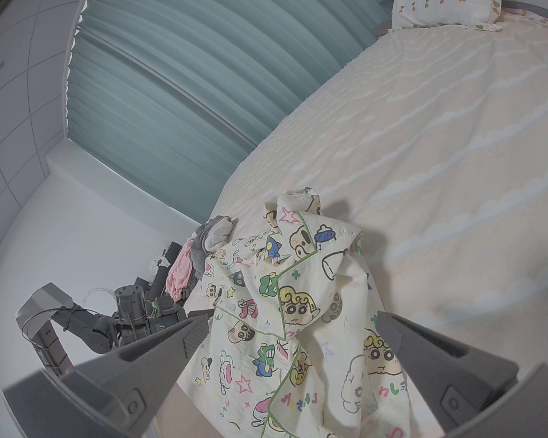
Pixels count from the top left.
I'd like the distance from the camera to the surface at (325,270). [metres]
0.15 m

What's the z-distance of the surface at (183,120) from the camera, in metres?
1.51 m

Estimate the distance between the camera and the surface at (139,203). [metres]
2.21 m

distance from camera to the surface at (147,114), in metres?
1.46 m

Give me the depth of the surface at (393,380). [metres]
0.09 m

The surface at (439,171) vs the surface at (178,87): is the first one nearer the camera?
yep

Tell me how far it is between the surface at (178,87) and the surface at (393,380). [metres]
1.95 m

How far would I have to move to get from the surface at (325,270) to the surface at (139,203) in a straight line, in metres?
2.84 m

